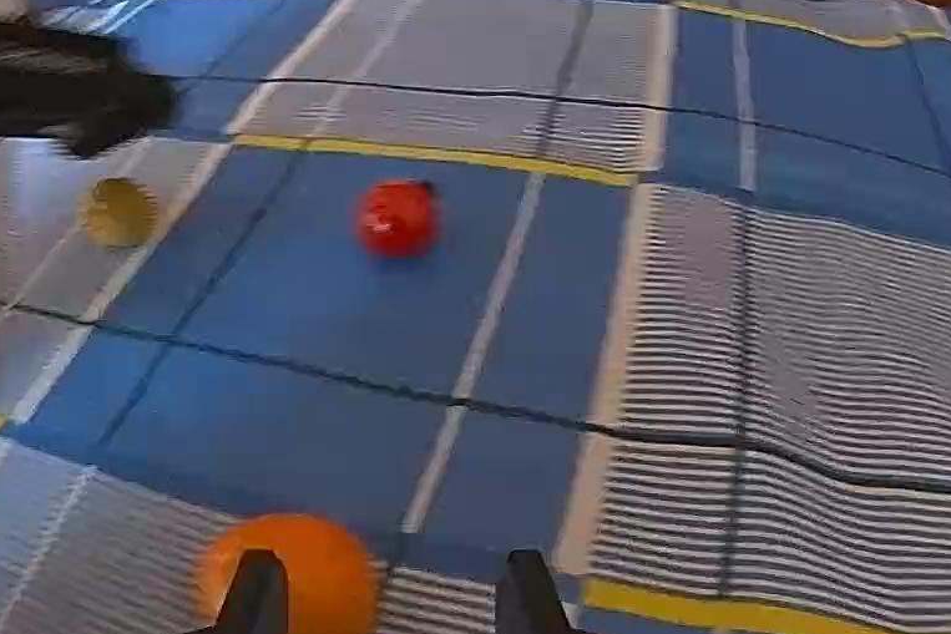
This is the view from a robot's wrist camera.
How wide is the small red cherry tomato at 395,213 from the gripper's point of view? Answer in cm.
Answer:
about 2.6cm
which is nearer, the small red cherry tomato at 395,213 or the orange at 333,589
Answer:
the orange
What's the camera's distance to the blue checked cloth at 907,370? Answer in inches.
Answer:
about 7.5in
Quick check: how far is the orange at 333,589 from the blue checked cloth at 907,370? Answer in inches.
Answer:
about 6.9in
